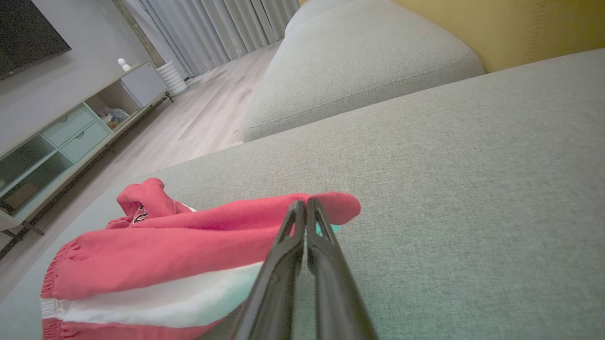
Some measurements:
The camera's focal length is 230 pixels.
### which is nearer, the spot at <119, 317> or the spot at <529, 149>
spot at <119, 317>

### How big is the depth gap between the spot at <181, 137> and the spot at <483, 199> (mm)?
1592

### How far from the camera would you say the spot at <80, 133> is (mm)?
1772

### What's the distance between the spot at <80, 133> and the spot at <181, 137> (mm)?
831

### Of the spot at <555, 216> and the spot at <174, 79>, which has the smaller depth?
spot at <555, 216>

